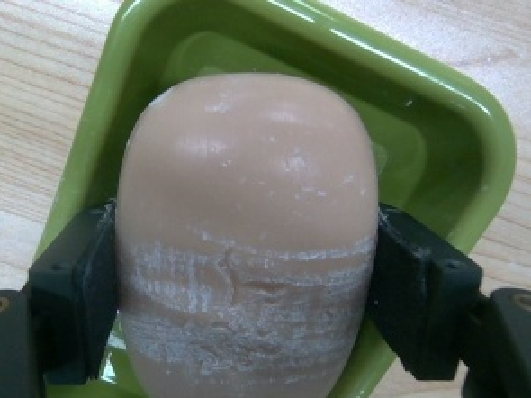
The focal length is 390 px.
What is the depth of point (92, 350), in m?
0.074
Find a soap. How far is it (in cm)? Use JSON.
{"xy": [245, 213], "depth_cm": 7.1}
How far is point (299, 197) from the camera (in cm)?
7.1
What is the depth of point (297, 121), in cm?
7.1
